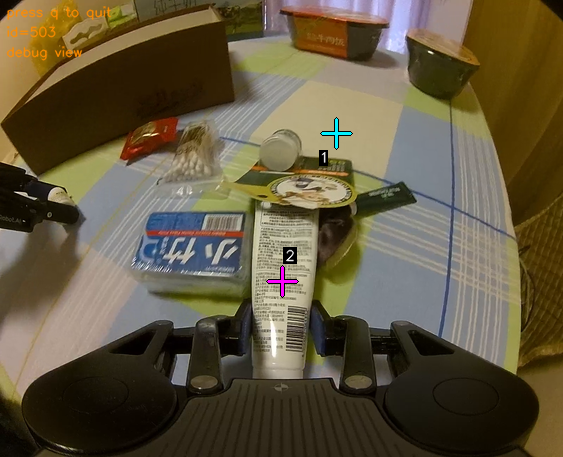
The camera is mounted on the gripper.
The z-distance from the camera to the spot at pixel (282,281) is 14 centimeters.
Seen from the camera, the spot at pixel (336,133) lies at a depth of 27 centimeters.
